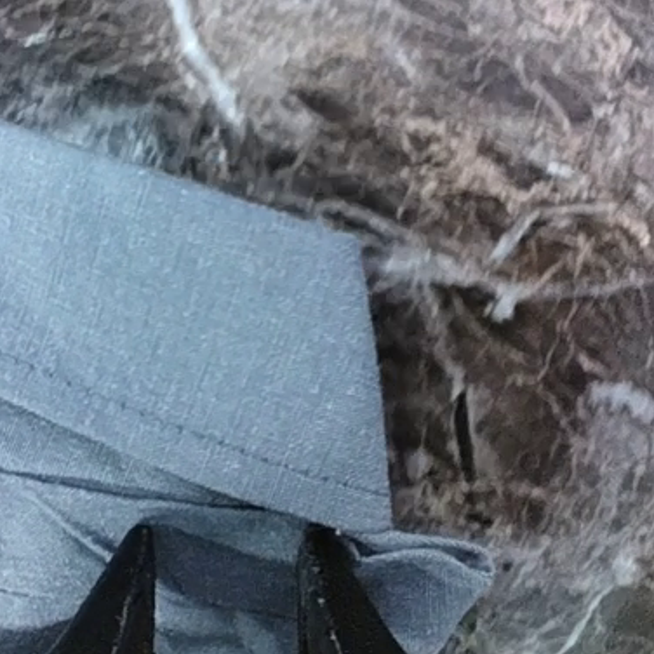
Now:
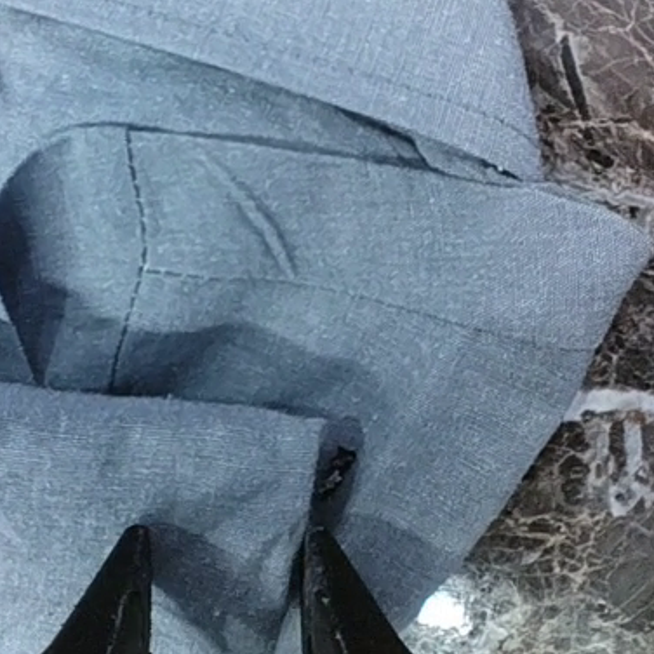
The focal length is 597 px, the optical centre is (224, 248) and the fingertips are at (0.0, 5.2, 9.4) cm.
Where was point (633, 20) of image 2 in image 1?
[548, 365]
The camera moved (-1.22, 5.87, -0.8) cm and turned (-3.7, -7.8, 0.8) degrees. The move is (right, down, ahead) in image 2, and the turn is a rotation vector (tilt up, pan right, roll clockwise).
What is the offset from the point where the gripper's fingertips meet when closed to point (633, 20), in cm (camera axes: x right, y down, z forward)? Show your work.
Same point in image 1: (548, 365)
Lens distortion: too large to triangulate
Depth by eye ≈ 9.2 cm
Right of the camera ≈ 8.1 cm
Down from the camera ≈ -4.5 cm
From the fingertips = (right, down, depth) − fingertips = (8.1, -4.5, 9.2) − (0.0, 5.2, 9.4) = (8.1, -9.7, -0.2) cm
Between the fingers? no
